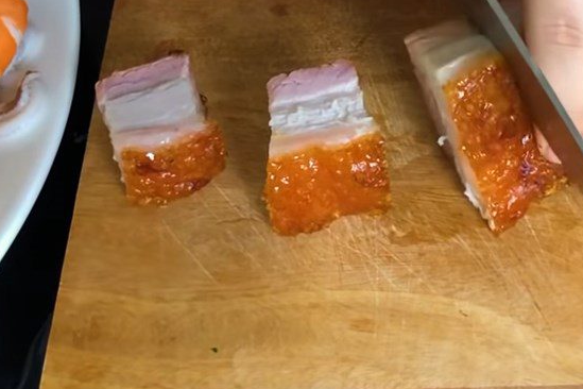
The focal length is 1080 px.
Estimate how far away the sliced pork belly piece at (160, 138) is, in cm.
37.9
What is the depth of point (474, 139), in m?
0.368
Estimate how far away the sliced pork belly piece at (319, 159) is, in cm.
36.8
